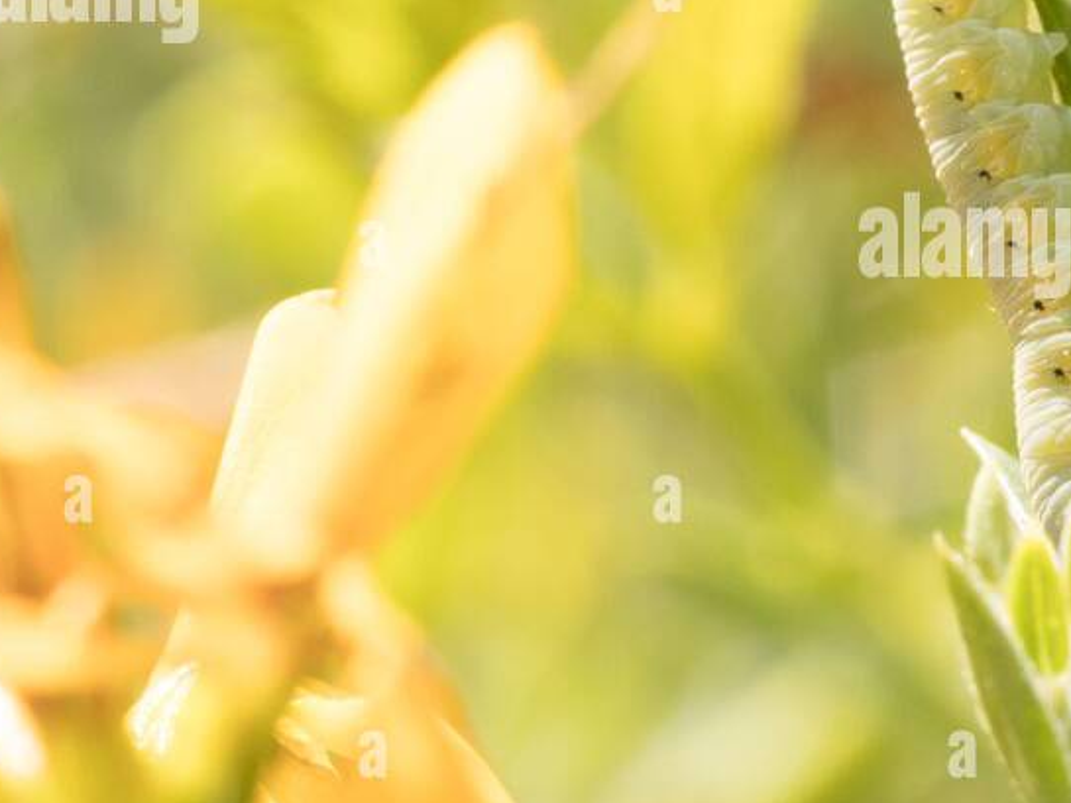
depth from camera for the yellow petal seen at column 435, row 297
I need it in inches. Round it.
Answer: approx. 4 in
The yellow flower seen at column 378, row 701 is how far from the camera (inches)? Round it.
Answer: approx. 4 in
